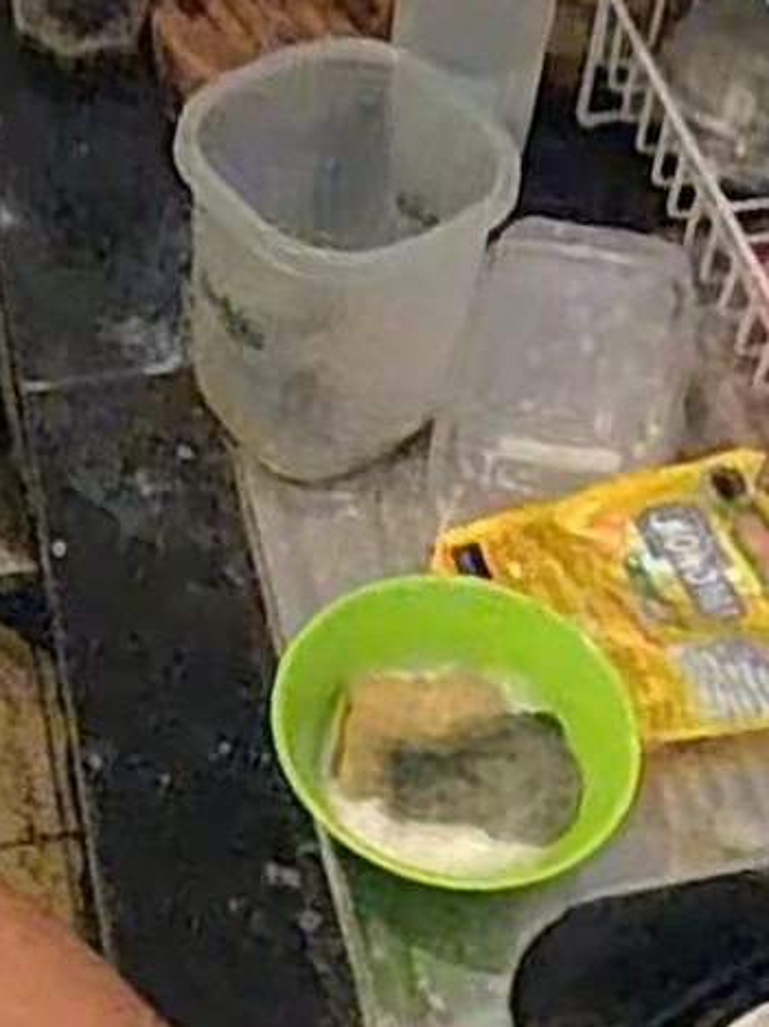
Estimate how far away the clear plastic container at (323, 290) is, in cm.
80.8
